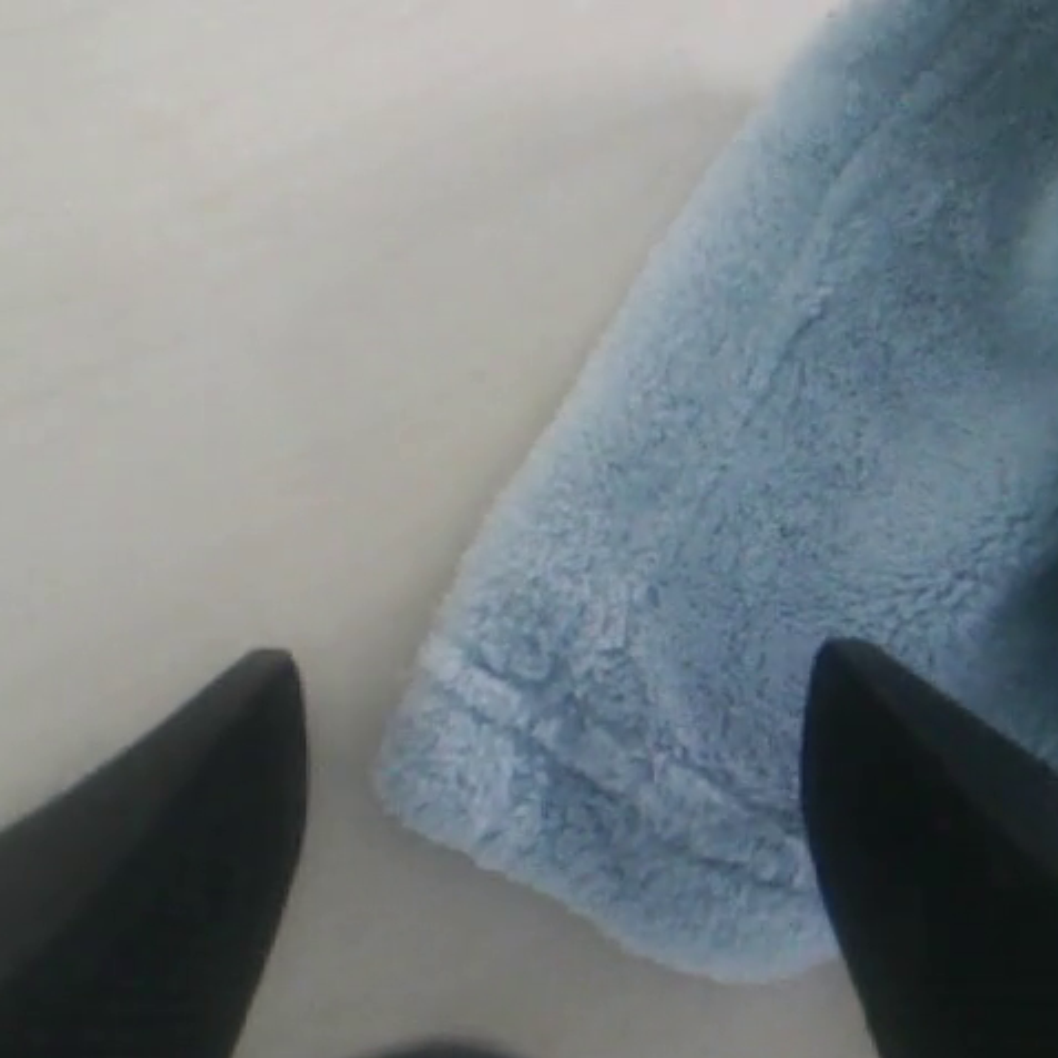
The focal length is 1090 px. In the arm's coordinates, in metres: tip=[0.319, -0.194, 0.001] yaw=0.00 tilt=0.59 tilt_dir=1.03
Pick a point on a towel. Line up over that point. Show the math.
Towel: at (921, 398)
Going straight down, the gripper lands at: (524, 758)
Error right in the image ≈ 0.058 m
Error up in the image ≈ 0.049 m
Image right, in the arm's axes = (cos(yaw), sin(yaw)) = (cos(0.00), sin(0.00)) = (1.000, 0.000)
Image up, in the arm's axes = (-sin(yaw), cos(yaw)) = (0.000, 1.000)
Move = error right × image right + error up × image up = 0.058 × (1.000, 0.000) + 0.049 × (0.000, 1.000) = (0.058, 0.049) m
Target = tip + move = (0.319, -0.194) + (0.058, 0.049) = (0.377, -0.145) m
Length of the move = √(0.058² + 0.049²) = 0.076 m
Lined up before moving (within 0.02 m)? 0.076 ≥ 0.02, so no
